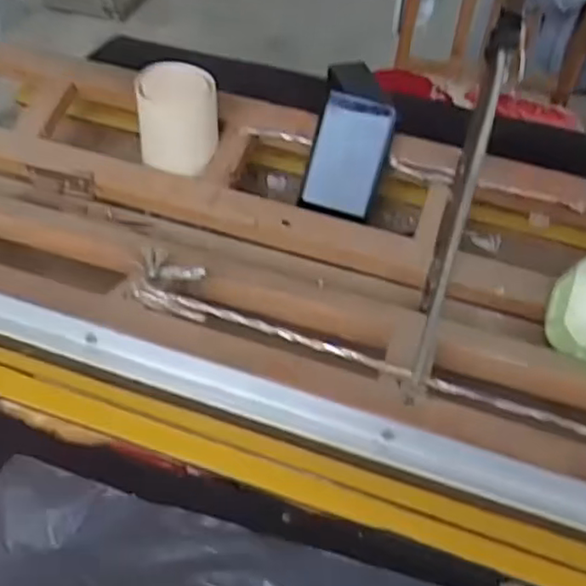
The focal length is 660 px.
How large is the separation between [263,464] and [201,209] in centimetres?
27.1

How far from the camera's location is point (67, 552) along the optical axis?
0.429 meters

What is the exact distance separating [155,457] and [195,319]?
109 mm

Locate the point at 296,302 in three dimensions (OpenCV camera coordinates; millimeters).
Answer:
(3, 8, 544)

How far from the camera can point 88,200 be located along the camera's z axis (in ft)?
2.164

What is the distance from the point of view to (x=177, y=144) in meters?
0.626

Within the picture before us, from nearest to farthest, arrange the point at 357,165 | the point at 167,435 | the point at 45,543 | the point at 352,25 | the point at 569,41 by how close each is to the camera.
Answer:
the point at 45,543
the point at 167,435
the point at 357,165
the point at 569,41
the point at 352,25

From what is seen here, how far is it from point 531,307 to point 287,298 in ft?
0.696

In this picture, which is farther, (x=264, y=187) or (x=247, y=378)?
(x=264, y=187)

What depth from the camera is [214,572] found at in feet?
1.386

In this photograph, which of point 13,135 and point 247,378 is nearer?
point 247,378

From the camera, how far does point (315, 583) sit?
1.384 ft

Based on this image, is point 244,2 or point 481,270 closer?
point 481,270

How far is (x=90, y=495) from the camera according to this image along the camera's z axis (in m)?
0.455

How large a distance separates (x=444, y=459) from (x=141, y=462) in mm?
224

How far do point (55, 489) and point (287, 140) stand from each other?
38.6 cm

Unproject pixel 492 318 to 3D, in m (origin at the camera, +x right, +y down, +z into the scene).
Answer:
(0.173, 0.022, 0.571)

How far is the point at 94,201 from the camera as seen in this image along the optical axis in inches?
26.03

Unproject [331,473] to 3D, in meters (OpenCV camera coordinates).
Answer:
(0.027, 0.128, 0.465)

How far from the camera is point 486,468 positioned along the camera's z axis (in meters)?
0.398

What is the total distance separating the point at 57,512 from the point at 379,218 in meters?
0.450

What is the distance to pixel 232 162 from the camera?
0.655 metres

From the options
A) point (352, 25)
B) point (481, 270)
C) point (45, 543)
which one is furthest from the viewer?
point (352, 25)
